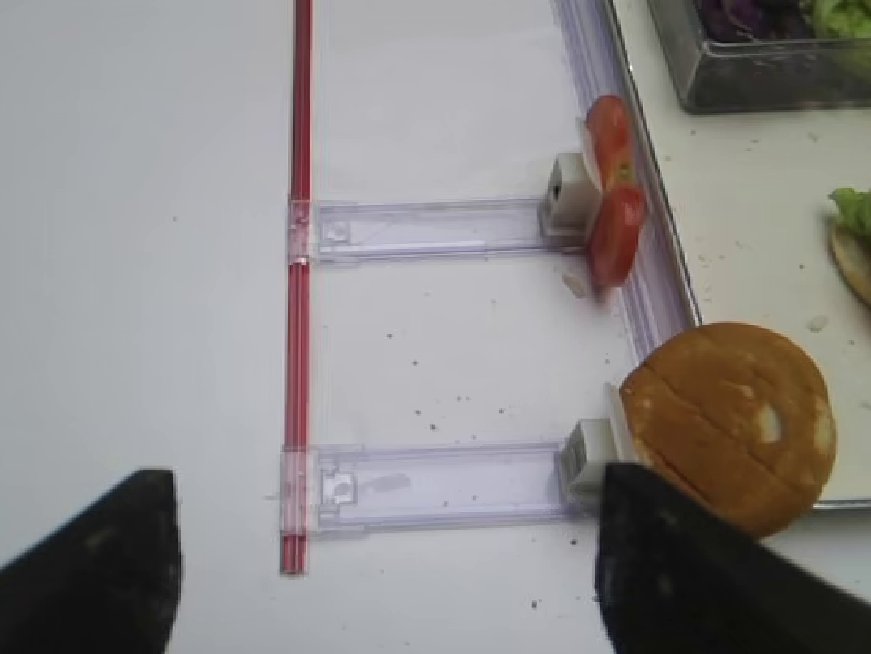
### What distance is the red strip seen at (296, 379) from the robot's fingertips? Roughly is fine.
Around 247 millimetres

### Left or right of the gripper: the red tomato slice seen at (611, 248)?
Right

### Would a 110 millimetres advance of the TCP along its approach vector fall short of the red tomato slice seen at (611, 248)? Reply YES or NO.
YES

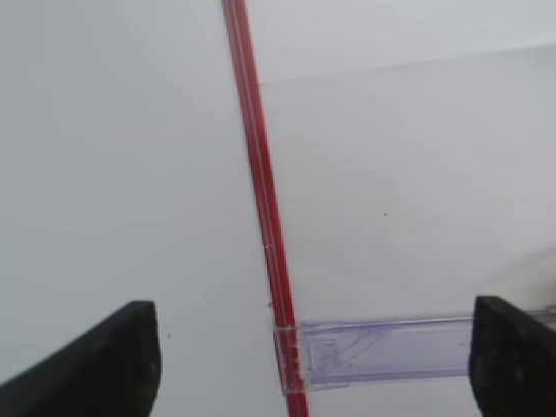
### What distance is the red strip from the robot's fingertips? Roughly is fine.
Around 166 millimetres

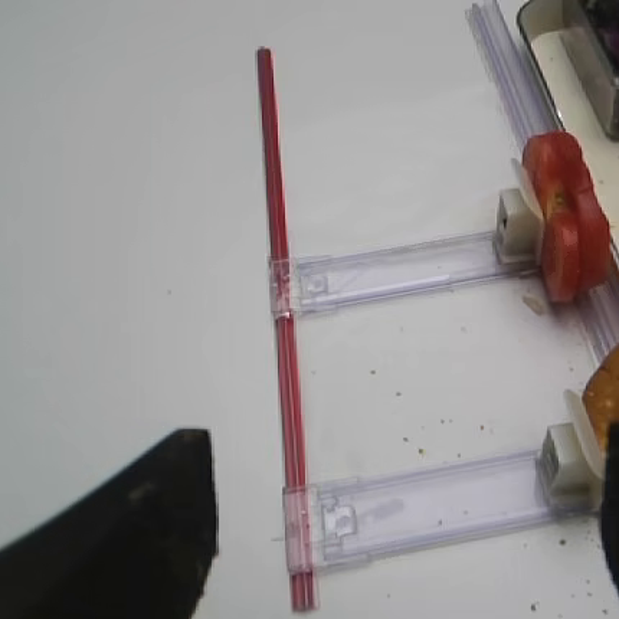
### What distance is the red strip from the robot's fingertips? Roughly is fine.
Around 262 millimetres

